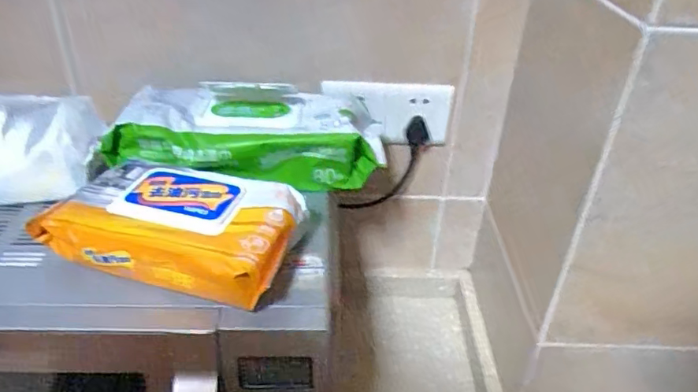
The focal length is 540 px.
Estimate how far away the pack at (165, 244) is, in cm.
49.1
